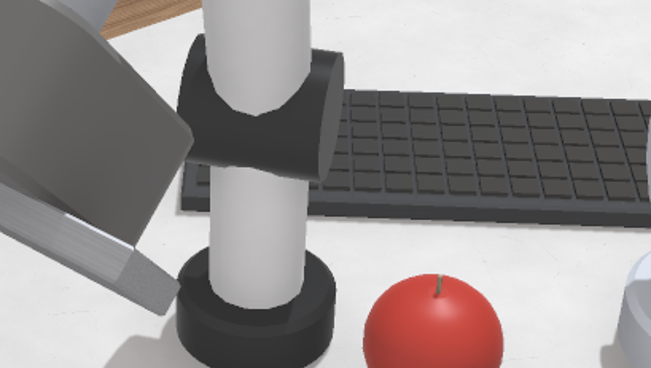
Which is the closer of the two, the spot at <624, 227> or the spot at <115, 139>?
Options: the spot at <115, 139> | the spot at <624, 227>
the spot at <115, 139>
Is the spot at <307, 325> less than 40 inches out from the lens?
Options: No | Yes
Yes
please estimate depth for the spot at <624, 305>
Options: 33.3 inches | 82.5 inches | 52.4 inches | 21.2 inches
33.3 inches
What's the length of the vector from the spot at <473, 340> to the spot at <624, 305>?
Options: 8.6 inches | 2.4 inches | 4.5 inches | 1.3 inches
4.5 inches
